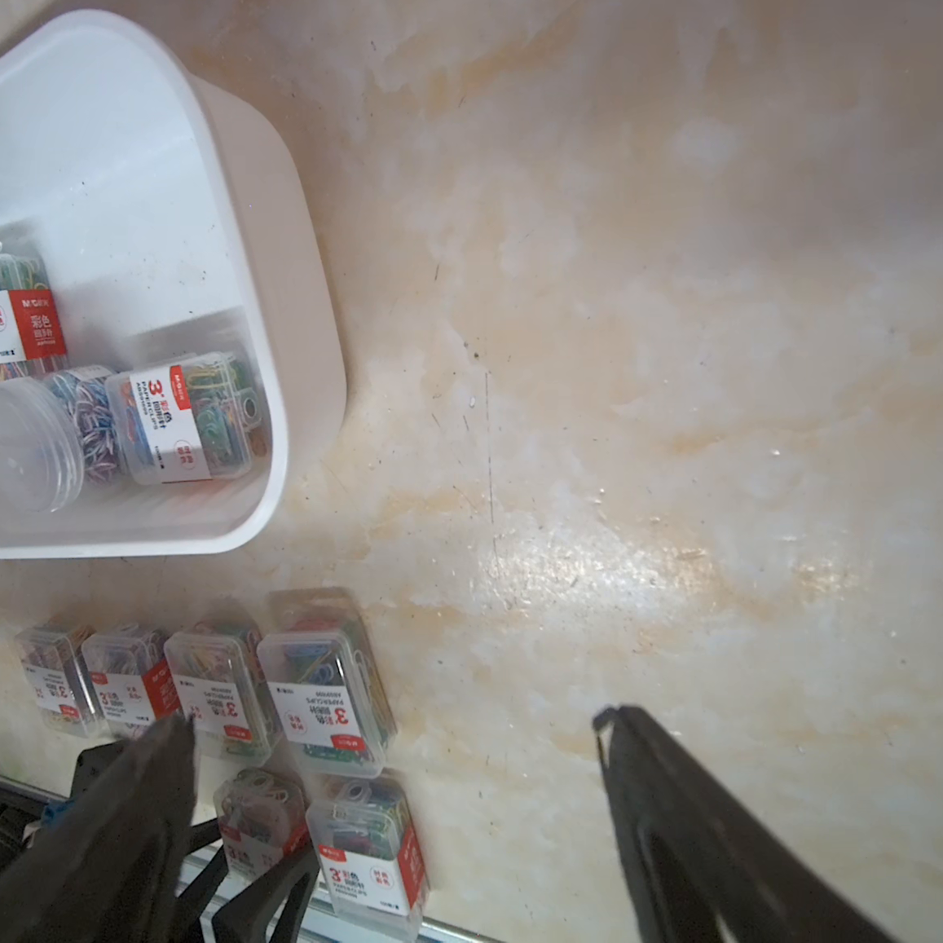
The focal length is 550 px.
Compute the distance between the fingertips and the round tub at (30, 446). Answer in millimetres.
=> Roughly 231 millimeters.
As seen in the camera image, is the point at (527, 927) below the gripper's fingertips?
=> Yes.
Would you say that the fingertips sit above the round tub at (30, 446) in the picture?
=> No.
